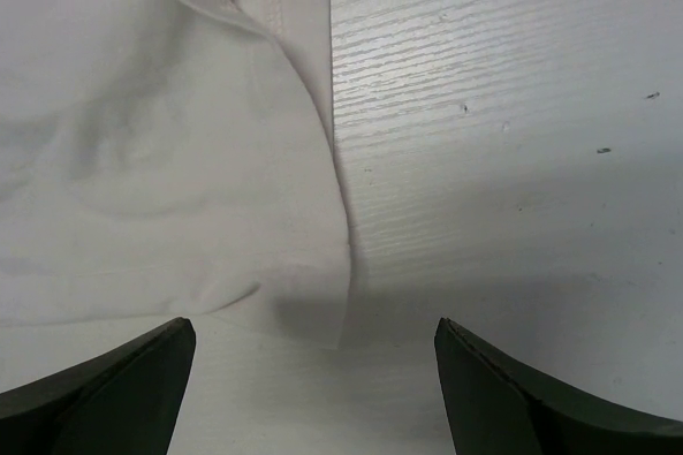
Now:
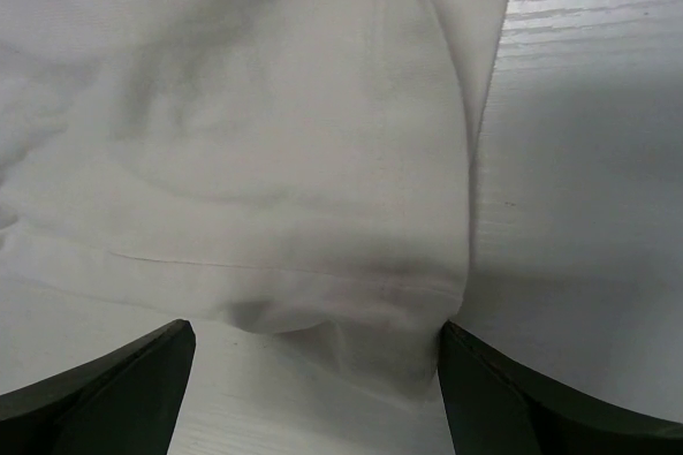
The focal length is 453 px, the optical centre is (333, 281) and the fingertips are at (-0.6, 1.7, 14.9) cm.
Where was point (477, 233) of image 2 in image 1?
[350, 203]
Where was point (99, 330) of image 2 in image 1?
[69, 349]
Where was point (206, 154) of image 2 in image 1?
[145, 180]
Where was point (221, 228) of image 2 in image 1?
[164, 235]
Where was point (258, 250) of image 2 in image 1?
[195, 246]
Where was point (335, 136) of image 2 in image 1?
[237, 148]
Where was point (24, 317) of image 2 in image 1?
out of view
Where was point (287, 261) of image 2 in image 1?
[218, 250]
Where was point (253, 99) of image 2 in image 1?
[175, 132]
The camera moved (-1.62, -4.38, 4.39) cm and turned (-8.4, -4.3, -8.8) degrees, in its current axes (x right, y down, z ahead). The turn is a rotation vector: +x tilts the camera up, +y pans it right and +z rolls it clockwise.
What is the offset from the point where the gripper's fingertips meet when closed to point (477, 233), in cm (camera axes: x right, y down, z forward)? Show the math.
Same point in image 1: (350, 203)
Lens distortion: small
With the camera's turn undone = (350, 203) rotated by (8.4, 4.3, 8.8) degrees = (403, 138)
Disparity in y = 138 − 233 = -95 px
Pixels from centre = 138 − 281 = -143 px
Depth = (focal length × move down − pixels from centre × move ahead) / disparity = (453 × (-4.38) − (-143) × 4.39) / (-95) = (-1984.14 − (-627.77)) / (-95) = -1356.37 / (-95) = 14.3 cm
Right of the camera = (x − centre x) × depth / focal length = (477 − 333) × 14.3 / 453 = 4.5 cm
Down from the camera = (y − centre y) × depth / focal length = (233 − 281) × 14.3 / 453 = -1.5 cm
From the fingertips = (right, down, depth) − fingertips = (4.5, -1.5, 14.3) − (-0.6, 1.7, 14.9) = (5.1, -3.2, -0.6) cm
Between the fingers? no
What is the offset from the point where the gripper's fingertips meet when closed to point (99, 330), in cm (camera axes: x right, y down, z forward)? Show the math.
Same point in image 1: (69, 349)
Lens distortion: small
With the camera's turn undone = (69, 349) rotated by (8.4, 4.3, 8.8) degrees = (112, 244)
Disparity in y = 244 − 330 = -86 px
Pixels from centre = 244 − 281 = -37 px
Depth = (focal length × move down − pixels from centre × move ahead) / disparity = (453 × (-4.38) − (-37) × 4.39) / (-86) = (-1984.14 − (-162.43)) / (-86) = -1821.71 / (-86) = 21.2 cm
Right of the camera = (x − centre x) × depth / focal length = (99 − 333) × 21.2 / 453 = -11.0 cm
Down from the camera = (y − centre y) × depth / focal length = (330 − 281) × 21.2 / 453 = 2.3 cm
From the fingertips = (right, down, depth) − fingertips = (-11.0, 2.3, 21.2) − (-0.6, 1.7, 14.9) = (-10.4, 0.6, 6.3) cm
Between the fingers? no
